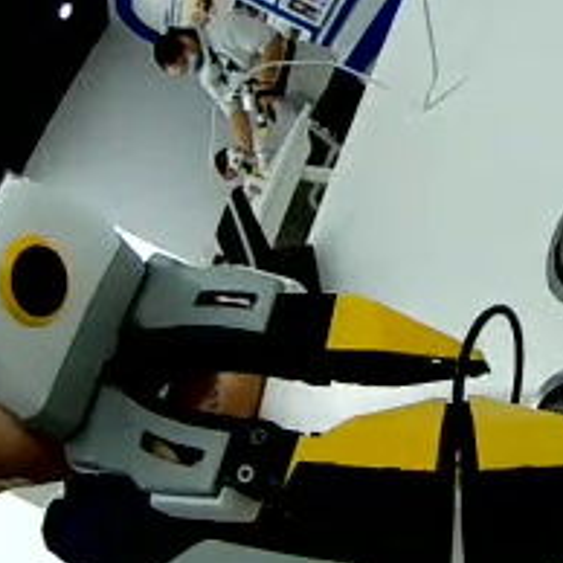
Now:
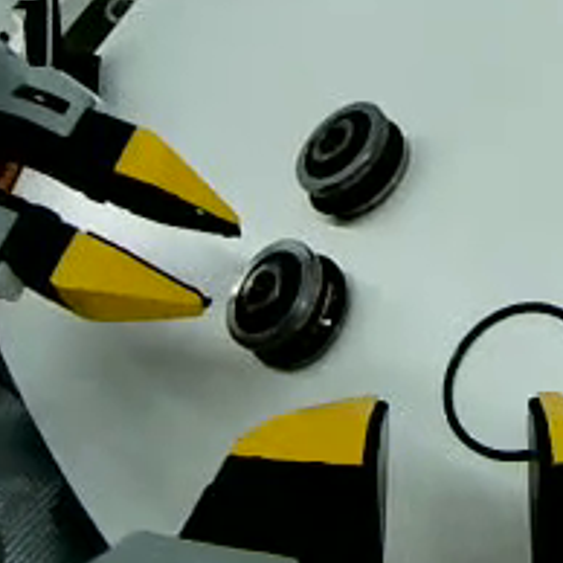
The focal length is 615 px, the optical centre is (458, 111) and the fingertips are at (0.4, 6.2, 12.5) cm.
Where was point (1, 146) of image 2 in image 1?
[196, 363]
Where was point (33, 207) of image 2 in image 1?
[247, 423]
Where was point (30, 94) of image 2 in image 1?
[212, 298]
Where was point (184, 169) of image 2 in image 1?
[405, 322]
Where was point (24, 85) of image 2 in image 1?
[202, 292]
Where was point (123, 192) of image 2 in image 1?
[346, 368]
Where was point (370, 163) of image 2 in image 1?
out of view
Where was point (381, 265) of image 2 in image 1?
out of view
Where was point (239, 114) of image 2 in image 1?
[468, 248]
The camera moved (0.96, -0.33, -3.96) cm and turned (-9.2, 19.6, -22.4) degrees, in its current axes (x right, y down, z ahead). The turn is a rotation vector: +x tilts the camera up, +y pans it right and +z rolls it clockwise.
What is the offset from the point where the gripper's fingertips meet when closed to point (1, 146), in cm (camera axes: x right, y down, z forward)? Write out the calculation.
In image 1: (196, 363)
Lens distortion: too large to triangulate
Depth by eye ~ 18.4 cm
Right of the camera ~ -17.2 cm
Down from the camera ~ 1.3 cm
Offset = (right, down, depth) - fingertips = (-17.2, 1.3, 18.4) - (0.4, 6.2, 12.5) = (-17.6, -4.9, 5.9) cm
Would the fingertips close on that exact spot? no
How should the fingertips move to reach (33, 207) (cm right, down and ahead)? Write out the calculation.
In image 1: (247, 423)
Lens distortion: too large to triangulate
Depth by eye ~ 16.4 cm
Right of the camera ~ -13.9 cm
Down from the camera ~ 3.1 cm
Offset = (right, down, depth) - fingertips = (-13.9, 3.1, 16.4) - (0.4, 6.2, 12.5) = (-14.3, -3.1, 3.9) cm
Would the fingertips close on that exact spot? no
